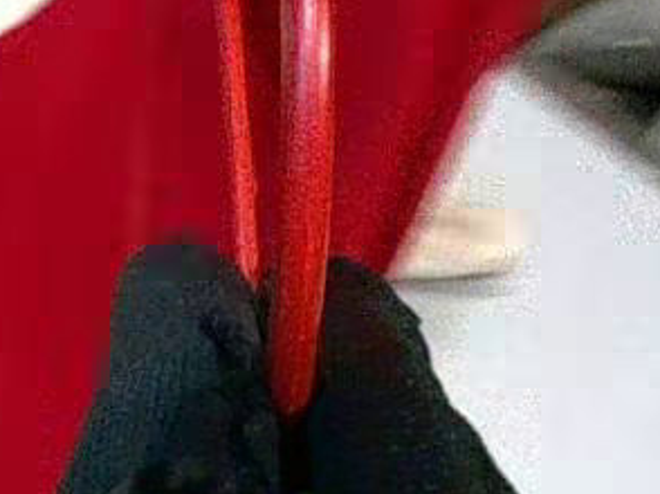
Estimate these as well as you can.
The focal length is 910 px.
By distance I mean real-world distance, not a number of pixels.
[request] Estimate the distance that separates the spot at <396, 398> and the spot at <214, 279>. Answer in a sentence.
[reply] Measured in 3D, the distance from the spot at <396, 398> to the spot at <214, 279> is 0.7 inches.
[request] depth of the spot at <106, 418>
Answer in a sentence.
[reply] From where the picture was taken, the spot at <106, 418> is about 2.6 inches away.
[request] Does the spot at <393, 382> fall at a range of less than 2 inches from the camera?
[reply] No.
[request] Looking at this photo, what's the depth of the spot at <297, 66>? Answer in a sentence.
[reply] The spot at <297, 66> appears at a camera distance of 2.8 inches.
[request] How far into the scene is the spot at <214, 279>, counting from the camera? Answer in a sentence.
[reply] The estimated depth of the spot at <214, 279> from the camera is 3.0 inches.
